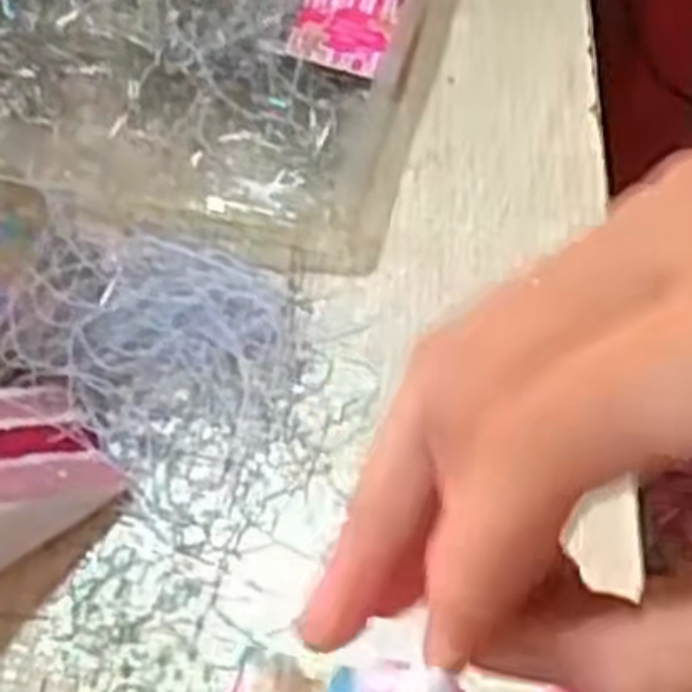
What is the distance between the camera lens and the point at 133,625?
0.398m

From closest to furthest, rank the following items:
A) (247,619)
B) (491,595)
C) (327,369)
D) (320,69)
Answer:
(491,595) → (247,619) → (327,369) → (320,69)

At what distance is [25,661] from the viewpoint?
1.300 ft

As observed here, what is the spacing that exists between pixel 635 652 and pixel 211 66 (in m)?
0.352

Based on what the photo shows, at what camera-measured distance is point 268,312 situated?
0.442m

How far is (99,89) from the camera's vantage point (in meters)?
0.496

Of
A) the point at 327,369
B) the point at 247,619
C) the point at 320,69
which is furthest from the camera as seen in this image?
the point at 320,69

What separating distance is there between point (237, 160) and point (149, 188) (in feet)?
0.112

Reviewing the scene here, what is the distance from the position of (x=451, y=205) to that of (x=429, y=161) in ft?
0.076

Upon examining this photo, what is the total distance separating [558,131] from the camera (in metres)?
0.473

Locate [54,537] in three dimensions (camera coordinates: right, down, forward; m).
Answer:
(-0.091, 0.060, 0.409)

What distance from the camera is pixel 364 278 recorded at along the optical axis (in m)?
0.452

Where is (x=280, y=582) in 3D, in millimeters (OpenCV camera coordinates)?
(-20, 74, 400)

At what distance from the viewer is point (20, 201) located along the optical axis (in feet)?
1.369

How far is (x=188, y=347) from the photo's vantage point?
1.402 ft

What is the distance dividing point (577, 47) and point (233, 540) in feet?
0.784

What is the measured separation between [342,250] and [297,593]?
128 mm

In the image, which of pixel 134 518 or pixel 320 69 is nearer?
pixel 134 518

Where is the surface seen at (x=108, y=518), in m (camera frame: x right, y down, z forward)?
(-0.075, 0.054, 0.410)

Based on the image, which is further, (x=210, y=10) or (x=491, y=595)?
(x=210, y=10)

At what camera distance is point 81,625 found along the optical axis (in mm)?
400

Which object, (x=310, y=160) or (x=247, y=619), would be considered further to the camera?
(x=310, y=160)

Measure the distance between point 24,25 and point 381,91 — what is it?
150mm
